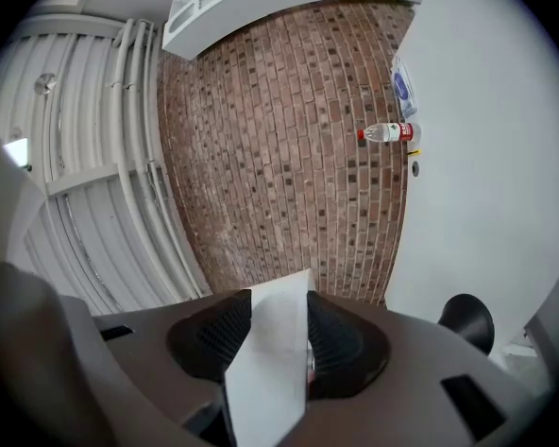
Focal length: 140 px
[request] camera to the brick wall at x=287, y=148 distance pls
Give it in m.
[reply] About 0.734 m.
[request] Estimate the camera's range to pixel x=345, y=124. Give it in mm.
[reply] About 588 mm.
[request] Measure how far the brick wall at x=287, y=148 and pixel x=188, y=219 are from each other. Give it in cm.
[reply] About 114.5 cm.
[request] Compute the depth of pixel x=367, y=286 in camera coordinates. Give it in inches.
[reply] About 34.8 in.
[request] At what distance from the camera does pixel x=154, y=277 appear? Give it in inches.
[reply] About 50.3 in.
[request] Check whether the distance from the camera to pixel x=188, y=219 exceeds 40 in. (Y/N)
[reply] Y.
